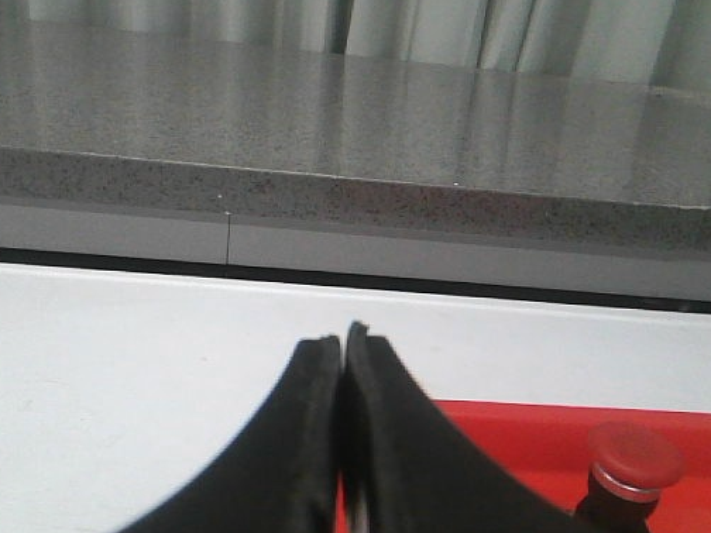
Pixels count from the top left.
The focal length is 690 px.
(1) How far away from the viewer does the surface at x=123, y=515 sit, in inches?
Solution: 13.4 inches.
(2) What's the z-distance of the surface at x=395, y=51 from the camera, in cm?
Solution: 105.2 centimeters.
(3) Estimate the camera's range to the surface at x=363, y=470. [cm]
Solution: 8.8 centimeters.
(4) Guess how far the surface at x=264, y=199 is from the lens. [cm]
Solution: 54.0 centimeters.
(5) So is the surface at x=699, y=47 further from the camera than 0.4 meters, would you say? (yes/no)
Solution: Yes.
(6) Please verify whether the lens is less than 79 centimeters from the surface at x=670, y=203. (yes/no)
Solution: Yes.
